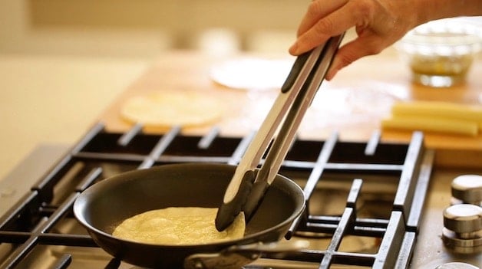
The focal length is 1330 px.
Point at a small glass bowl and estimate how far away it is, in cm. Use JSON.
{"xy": [440, 51], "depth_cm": 203.7}
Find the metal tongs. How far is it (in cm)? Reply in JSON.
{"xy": [286, 129], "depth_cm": 146.3}
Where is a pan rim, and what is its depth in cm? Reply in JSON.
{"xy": [220, 243], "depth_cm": 128.7}
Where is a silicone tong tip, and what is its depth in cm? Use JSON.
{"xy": [235, 202], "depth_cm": 138.5}
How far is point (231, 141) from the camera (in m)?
1.842
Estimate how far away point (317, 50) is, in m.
1.567
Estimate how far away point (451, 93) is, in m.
2.034
